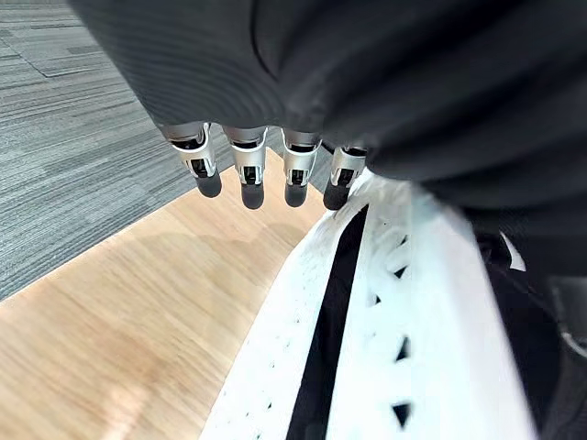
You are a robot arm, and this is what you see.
Which one's nearer, the surface at column 30, row 204 or the surface at column 384, row 296?
surface at column 384, row 296
Which is the far one, the surface at column 7, row 103 or the surface at column 410, row 193?
surface at column 7, row 103
Need depth of the surface at column 38, row 305 from the camera. [centimetres] Digits only.
17.6
